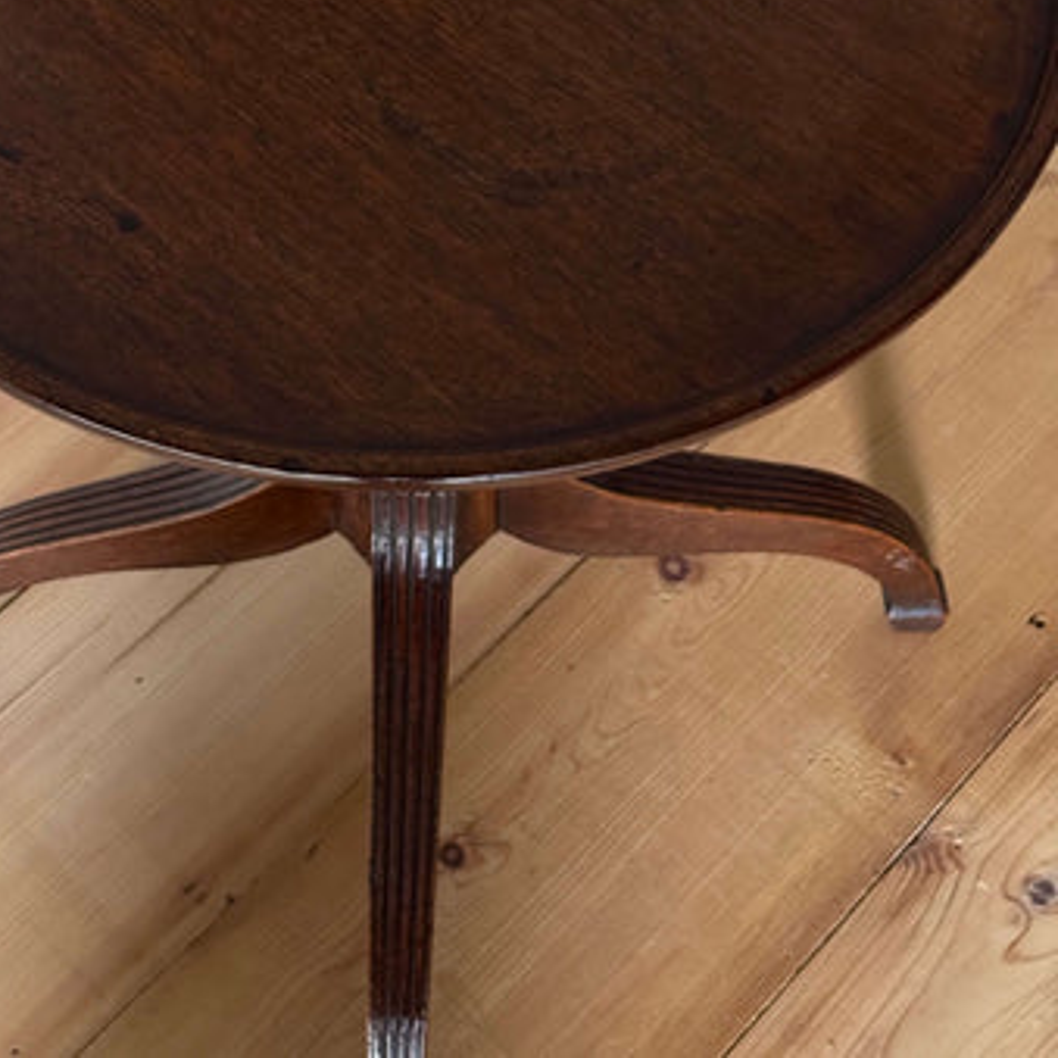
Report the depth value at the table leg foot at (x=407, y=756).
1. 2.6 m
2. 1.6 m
2.
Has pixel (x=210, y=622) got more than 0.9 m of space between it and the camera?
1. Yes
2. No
1.
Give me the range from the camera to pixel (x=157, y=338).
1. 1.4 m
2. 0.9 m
1.
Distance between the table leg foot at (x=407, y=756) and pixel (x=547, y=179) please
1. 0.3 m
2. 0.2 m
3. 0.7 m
1.
